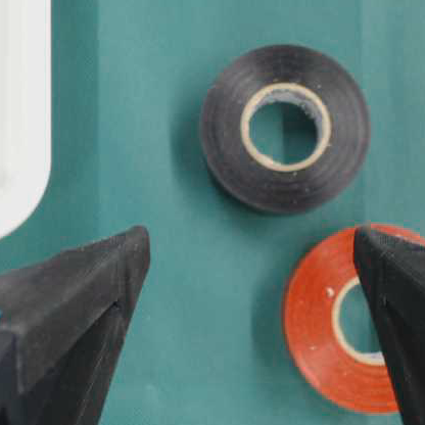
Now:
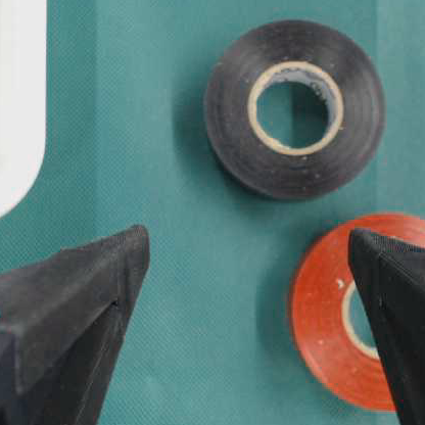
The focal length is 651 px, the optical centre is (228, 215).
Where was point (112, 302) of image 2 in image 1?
[113, 303]
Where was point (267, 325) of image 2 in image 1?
[261, 333]
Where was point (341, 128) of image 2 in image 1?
[329, 145]
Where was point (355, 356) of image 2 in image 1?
[345, 361]
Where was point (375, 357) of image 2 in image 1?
[365, 361]
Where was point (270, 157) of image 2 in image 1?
[262, 174]
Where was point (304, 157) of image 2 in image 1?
[295, 173]
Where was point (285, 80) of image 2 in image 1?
[276, 100]
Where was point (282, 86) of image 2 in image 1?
[273, 106]
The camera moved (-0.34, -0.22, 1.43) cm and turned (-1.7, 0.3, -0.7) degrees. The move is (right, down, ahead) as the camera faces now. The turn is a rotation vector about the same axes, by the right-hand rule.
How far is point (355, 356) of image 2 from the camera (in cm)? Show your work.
In image 1: (345, 361)
Lens distortion: small
Corrected for the turn = (345, 361) rotated by (1.7, -0.3, 0.7) degrees = (339, 342)
Parallax in x = 339 - 355 = -16 px
Pixels from centre = 339 - 228 = 111 px
Depth = (focal length * move right - pixels from centre * move ahead) / parallax = (651 * (-0.34) - 111 * 1.43) / (-16) = (-221.34 - 158.73) / (-16) = -380.07 / (-16) = 23.8 cm
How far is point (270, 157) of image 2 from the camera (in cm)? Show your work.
In image 1: (262, 174)
Lens distortion: small
Corrected for the turn = (262, 174) rotated by (1.7, -0.3, 0.7) degrees = (259, 155)
Parallax in x = 259 - 270 = -11 px
Pixels from centre = 259 - 228 = 31 px
Depth = (focal length * move right - pixels from centre * move ahead) / parallax = (651 * (-0.34) - 31 * 1.43) / (-11) = (-221.34 - 44.33) / (-11) = -265.67 / (-11) = 24.2 cm
